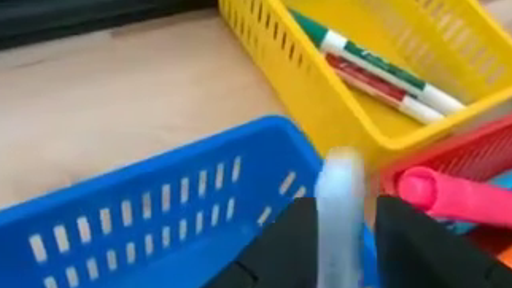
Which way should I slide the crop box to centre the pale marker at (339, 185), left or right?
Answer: right
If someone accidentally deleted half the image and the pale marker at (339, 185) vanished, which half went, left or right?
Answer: right
